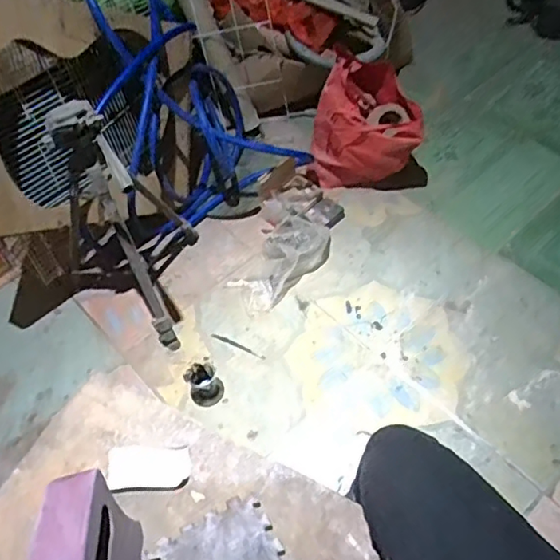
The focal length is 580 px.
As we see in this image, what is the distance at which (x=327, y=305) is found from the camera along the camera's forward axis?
1.315m

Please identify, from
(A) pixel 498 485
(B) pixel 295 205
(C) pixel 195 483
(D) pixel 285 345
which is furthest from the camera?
(B) pixel 295 205

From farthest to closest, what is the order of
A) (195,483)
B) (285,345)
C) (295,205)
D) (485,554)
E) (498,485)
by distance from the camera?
(295,205) → (285,345) → (498,485) → (195,483) → (485,554)

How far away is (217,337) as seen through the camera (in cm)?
128.3

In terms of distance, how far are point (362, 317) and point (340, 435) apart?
0.291 metres

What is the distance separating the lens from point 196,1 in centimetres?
137.9

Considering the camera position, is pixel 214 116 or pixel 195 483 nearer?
pixel 195 483

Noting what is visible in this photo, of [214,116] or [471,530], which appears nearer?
[471,530]

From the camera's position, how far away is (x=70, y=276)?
1.337 m

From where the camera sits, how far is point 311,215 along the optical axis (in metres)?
1.417

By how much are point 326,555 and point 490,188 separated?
1025 millimetres

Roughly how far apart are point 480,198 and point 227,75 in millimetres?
707

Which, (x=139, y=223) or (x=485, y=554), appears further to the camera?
(x=139, y=223)

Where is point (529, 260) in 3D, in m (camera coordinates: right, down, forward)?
(0.595, -0.047, 1.384)

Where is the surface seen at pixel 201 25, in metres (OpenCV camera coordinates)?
(-0.191, -0.618, 1.407)

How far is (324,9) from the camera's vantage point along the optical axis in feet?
5.151

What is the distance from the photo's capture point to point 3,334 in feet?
4.359

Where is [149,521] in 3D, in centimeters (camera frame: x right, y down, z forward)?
(-15.2, 28.2, 67.8)

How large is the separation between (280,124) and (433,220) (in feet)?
1.676

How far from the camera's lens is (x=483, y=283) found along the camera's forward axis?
1332 mm

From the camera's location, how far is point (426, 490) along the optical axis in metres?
0.556

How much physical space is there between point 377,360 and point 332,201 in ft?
1.427

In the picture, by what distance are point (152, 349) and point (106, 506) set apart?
0.791 m
